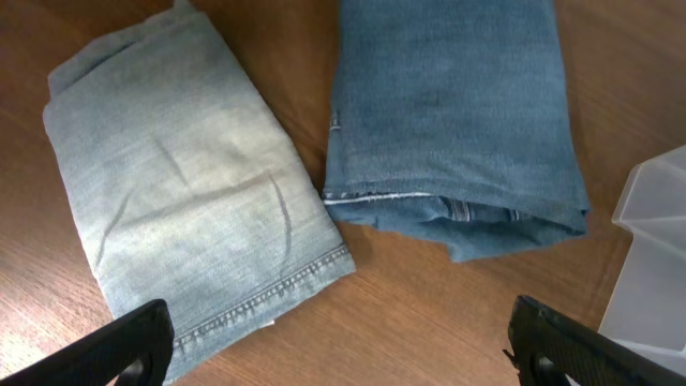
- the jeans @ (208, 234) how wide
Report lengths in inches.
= 6.3
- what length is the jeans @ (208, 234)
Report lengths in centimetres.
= 23.8
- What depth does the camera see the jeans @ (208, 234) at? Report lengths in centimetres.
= 24.6
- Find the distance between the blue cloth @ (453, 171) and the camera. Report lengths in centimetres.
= 23.9
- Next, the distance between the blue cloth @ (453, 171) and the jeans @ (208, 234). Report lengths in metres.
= 0.177
